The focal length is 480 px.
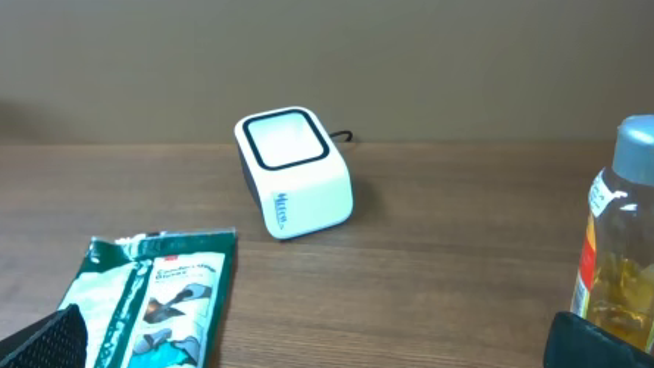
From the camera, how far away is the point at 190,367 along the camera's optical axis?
0.31 m

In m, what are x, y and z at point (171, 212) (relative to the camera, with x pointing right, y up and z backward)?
(-0.170, -0.031, -0.517)

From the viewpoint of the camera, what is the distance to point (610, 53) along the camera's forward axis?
53.4 centimetres

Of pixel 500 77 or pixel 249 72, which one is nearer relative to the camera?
pixel 500 77

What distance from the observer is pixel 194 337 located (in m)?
0.33

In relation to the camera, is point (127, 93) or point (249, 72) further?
point (127, 93)

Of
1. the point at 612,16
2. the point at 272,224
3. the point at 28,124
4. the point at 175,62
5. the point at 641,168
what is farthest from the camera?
the point at 28,124

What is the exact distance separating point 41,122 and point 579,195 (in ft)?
2.46

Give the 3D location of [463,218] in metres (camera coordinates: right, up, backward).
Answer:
(0.131, -0.033, -0.463)

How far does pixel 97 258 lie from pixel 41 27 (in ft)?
1.32

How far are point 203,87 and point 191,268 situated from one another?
0.33 meters

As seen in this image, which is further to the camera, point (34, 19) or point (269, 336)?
point (34, 19)

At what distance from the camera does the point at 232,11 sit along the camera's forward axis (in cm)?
58.5

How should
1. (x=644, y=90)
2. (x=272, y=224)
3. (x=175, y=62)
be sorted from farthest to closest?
(x=175, y=62)
(x=644, y=90)
(x=272, y=224)

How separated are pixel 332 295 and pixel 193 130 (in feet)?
1.30

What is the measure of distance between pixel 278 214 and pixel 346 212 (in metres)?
0.07

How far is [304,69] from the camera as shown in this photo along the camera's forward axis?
1.993 feet

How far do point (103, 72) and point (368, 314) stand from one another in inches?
20.71

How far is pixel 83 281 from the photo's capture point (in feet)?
1.33

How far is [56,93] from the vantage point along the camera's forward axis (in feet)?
2.28

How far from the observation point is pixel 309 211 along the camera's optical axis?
1.483 feet

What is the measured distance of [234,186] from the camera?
0.56 metres

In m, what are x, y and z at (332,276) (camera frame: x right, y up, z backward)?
(0.005, -0.076, -0.403)
